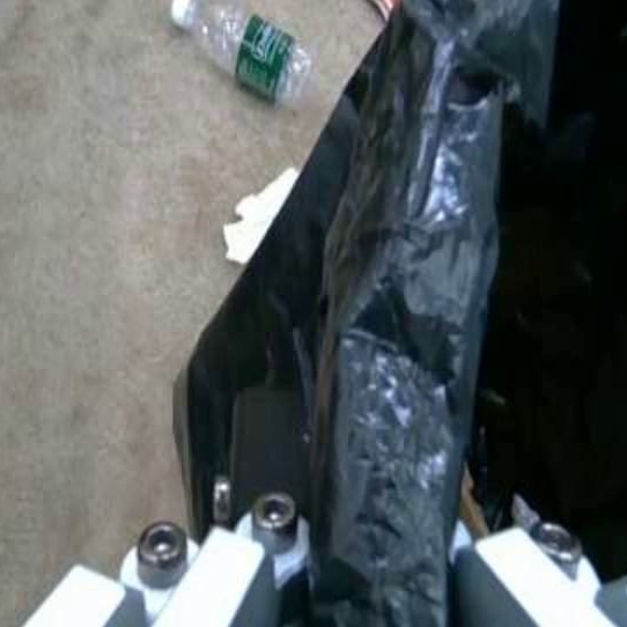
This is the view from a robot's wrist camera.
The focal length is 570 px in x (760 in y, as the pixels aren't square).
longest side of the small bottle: 0.174 m
